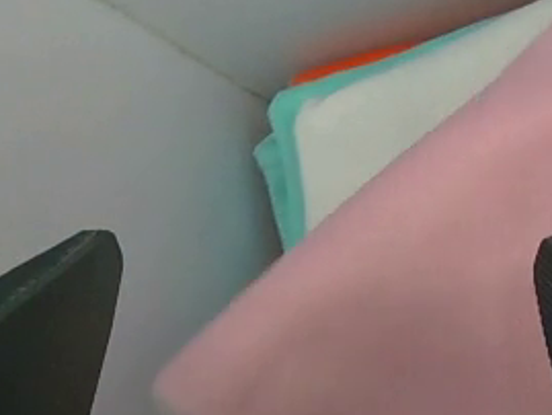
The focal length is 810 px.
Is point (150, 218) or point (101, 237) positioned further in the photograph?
point (150, 218)

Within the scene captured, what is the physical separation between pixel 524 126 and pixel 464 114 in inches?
0.64

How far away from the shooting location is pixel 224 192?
0.301 metres

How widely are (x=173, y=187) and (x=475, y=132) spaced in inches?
4.41

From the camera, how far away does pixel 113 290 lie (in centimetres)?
15.4

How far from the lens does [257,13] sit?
26.6cm

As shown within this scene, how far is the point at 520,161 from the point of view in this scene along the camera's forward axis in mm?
205

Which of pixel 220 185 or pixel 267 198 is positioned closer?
pixel 220 185

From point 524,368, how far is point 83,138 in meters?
0.141

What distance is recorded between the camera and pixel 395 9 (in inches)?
10.47

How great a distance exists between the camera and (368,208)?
209 millimetres

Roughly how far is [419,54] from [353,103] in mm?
27

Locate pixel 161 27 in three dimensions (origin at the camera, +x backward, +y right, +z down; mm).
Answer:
(-274, -39, -61)

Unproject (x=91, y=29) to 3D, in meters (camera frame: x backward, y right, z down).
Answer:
(-0.253, -0.058, -0.056)

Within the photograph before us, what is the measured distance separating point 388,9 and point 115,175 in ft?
0.344

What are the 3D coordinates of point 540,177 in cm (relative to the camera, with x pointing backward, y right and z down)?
(-20.5, 6.9, -0.8)

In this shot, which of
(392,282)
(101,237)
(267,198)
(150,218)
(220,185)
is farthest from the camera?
(267,198)

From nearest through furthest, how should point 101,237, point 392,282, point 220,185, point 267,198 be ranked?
1. point 101,237
2. point 392,282
3. point 220,185
4. point 267,198

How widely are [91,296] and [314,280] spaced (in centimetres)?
8.0

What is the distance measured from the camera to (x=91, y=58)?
0.824 feet

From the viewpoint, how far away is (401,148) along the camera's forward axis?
24.4cm

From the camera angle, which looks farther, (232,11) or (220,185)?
(220,185)

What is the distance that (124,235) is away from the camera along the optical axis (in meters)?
0.252
